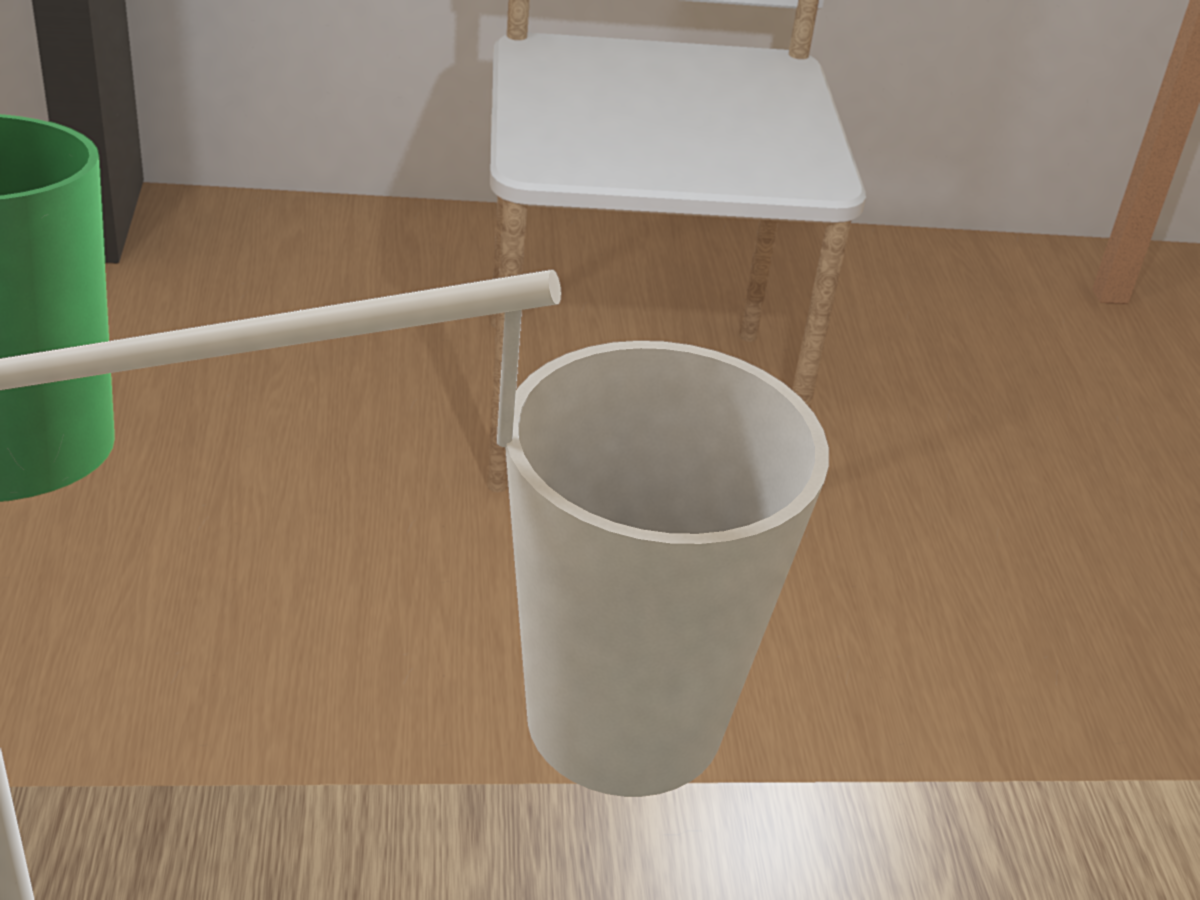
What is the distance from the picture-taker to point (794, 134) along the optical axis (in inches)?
75.99

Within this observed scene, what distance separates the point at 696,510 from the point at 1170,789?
0.551 metres

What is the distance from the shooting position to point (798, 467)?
353 millimetres

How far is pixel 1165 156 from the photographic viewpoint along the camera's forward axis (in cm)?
240.1

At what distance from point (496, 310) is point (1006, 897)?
0.564 metres

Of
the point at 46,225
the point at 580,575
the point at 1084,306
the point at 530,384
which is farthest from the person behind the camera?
the point at 1084,306

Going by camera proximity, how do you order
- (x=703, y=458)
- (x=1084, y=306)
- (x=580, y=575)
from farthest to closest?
(x=1084, y=306), (x=703, y=458), (x=580, y=575)

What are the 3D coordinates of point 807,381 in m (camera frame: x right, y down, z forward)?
(0.260, -0.086, 1.968)

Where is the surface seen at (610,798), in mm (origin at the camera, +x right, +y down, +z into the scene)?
(5, 177, 795)

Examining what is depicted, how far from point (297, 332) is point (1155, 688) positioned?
175.1 centimetres

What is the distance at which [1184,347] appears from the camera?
97.92 inches

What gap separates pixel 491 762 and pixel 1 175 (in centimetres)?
121.3

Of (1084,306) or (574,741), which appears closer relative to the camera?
(574,741)

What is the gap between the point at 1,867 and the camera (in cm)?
46.1

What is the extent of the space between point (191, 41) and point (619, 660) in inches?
90.79

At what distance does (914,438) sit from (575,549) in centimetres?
196.4

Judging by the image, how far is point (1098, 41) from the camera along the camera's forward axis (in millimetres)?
2513

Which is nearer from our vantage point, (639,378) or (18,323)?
(639,378)

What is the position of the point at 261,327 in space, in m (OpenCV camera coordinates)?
(-0.071, -0.026, 0.327)

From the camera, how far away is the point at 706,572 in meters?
0.322

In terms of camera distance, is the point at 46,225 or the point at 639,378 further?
the point at 46,225

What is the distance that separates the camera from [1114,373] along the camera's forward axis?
7.911ft

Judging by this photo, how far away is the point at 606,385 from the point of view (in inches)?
14.55
